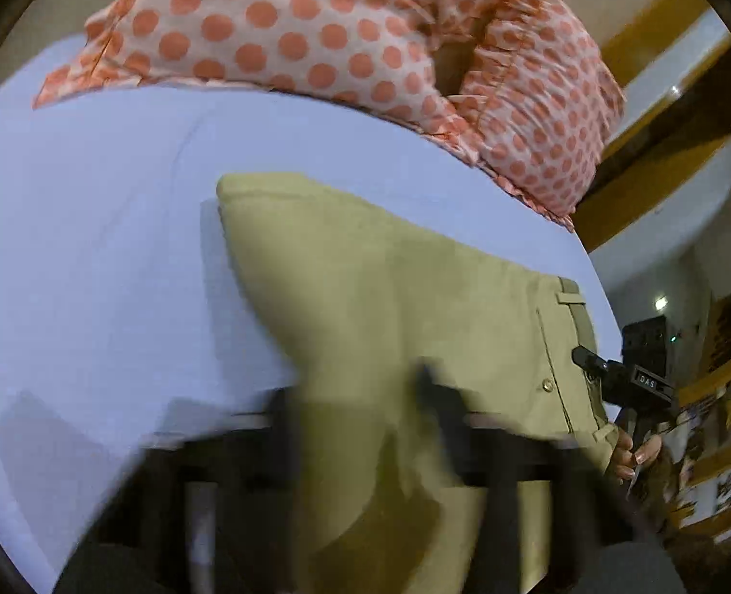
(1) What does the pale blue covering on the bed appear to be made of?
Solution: Woven fabric, possibly cotton
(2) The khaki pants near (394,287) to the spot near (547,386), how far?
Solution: About 6.1 inches
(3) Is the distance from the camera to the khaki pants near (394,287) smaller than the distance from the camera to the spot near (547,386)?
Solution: Yes
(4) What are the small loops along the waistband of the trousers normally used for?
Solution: They are normally used to hold a belt in place around the waist.
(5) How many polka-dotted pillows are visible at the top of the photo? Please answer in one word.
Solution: Two
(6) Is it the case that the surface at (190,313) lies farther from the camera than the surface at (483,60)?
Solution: No
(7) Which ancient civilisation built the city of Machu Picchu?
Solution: Machu Picchu was built by the Inca civilisation.
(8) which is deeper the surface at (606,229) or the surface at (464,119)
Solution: The surface at (606,229)
